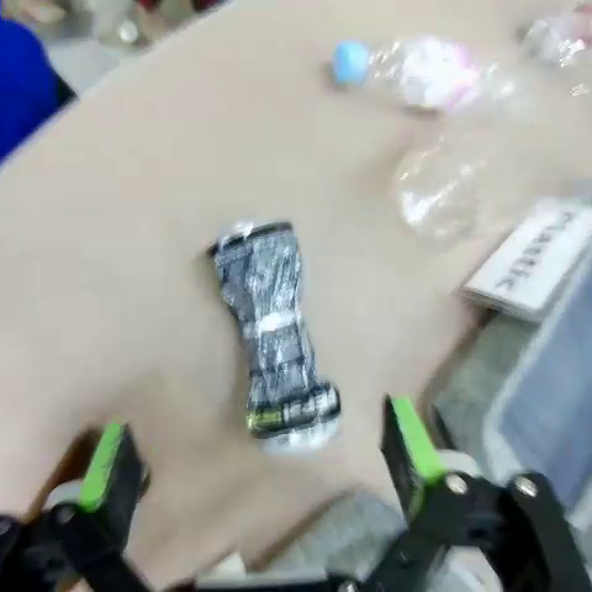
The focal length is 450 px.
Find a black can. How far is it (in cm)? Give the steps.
Pixel: (276, 350)
Edges: (250, 223), (301, 446)
Size in the image = √((301 - 250)² + (446 - 223)²) = 229 px
Actual size ≈ 12.8 cm
Depth = focal length × actual size / size in the image = 450 × 12.8 / 229 = 25.2 cm
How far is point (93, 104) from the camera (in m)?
0.30
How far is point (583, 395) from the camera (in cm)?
31.0
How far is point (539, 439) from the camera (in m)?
0.30
